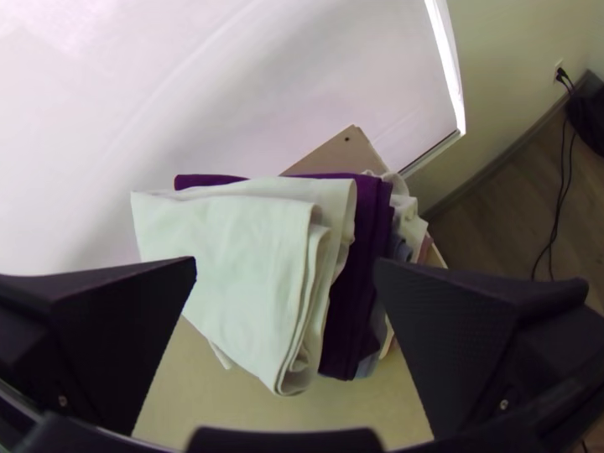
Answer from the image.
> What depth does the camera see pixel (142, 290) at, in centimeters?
7 cm.
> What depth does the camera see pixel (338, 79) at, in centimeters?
44 cm.
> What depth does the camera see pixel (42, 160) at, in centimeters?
34 cm.
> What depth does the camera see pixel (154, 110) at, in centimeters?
37 cm.
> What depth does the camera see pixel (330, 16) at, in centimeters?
34 cm.
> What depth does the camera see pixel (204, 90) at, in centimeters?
38 cm.
